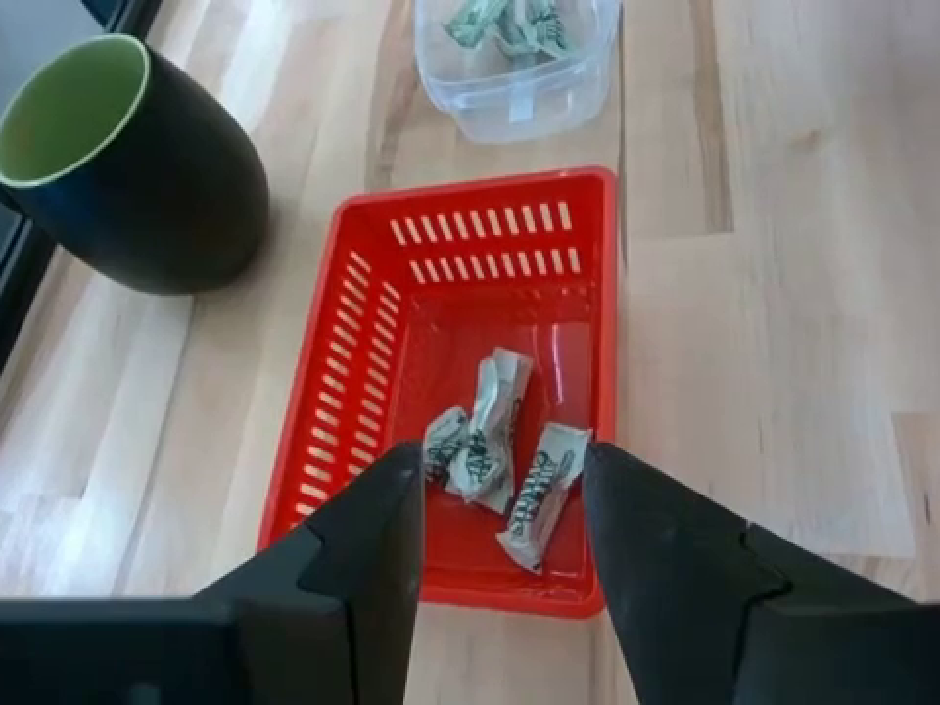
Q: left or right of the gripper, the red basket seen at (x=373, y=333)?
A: Left.
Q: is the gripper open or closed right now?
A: the gripper is open.
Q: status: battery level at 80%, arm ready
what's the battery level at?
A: the battery level is at 80%.
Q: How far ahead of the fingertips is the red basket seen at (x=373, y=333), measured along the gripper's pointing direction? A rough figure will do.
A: 160 millimeters.
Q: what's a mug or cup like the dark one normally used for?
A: it's normally used for holding drinks.
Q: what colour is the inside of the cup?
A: the inside of the cup is green.
